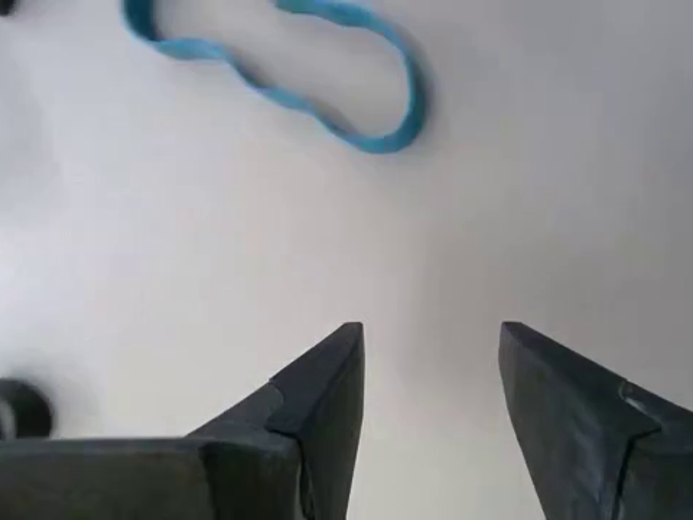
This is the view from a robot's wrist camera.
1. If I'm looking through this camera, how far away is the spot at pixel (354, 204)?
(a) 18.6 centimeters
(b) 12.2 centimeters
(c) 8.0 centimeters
a
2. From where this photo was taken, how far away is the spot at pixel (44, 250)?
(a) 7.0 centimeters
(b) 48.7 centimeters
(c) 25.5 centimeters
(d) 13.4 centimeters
c
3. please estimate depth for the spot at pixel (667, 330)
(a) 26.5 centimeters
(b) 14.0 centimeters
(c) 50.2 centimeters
b
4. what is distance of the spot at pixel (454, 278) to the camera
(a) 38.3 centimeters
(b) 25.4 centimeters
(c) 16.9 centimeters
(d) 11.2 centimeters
c
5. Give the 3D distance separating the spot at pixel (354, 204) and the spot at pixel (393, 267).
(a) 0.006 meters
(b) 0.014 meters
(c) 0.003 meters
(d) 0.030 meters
d
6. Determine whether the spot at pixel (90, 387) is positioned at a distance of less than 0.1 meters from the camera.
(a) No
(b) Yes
a
